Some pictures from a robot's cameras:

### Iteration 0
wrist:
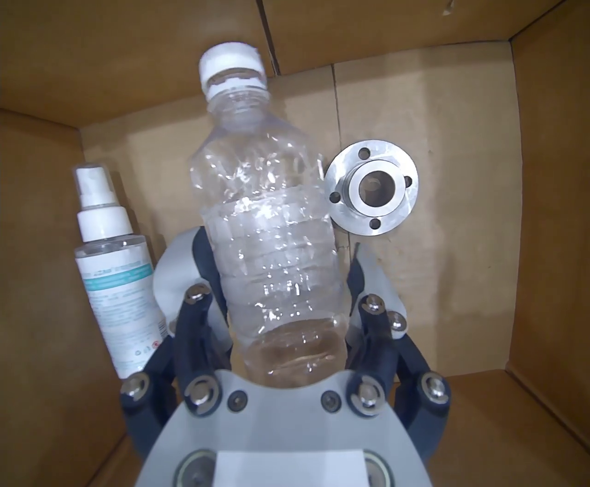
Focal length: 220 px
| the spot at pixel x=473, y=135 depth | 6 inches. |

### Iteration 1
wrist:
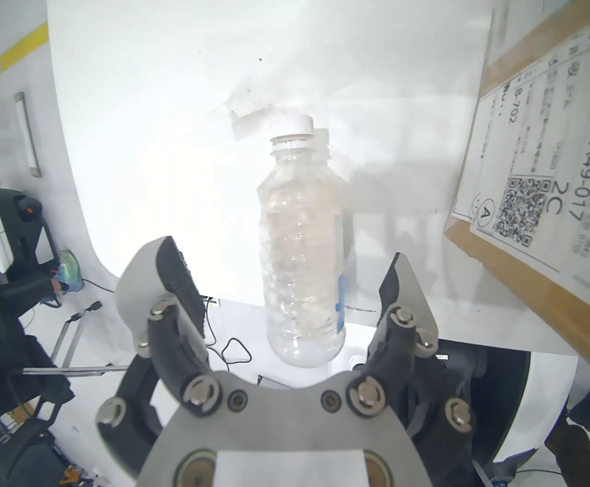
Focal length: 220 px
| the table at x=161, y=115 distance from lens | 8 inches. |
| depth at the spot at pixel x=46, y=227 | 51 inches. |
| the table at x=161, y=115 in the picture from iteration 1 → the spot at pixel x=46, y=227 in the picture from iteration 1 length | 70 inches. |

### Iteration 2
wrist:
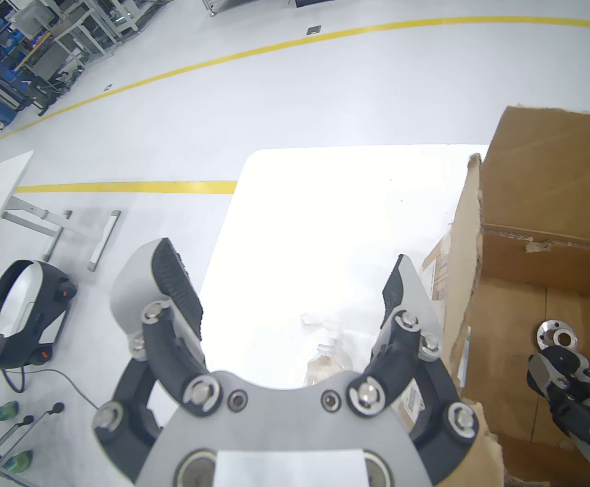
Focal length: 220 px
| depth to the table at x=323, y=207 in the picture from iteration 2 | 18 inches. |
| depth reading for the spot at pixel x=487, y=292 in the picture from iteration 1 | 7 inches. |
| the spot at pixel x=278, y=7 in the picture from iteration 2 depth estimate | 83 inches. |
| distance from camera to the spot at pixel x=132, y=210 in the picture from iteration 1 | 10 inches. |
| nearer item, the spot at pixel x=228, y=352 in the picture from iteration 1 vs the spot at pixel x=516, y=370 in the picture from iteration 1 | The spot at pixel x=516, y=370 in the picture from iteration 1. |
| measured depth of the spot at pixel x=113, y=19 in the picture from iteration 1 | 7 inches. |
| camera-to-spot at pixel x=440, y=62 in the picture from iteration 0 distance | 5 inches. |
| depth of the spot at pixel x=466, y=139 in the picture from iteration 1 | 6 inches. |
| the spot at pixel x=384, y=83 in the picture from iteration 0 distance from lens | 6 inches. |
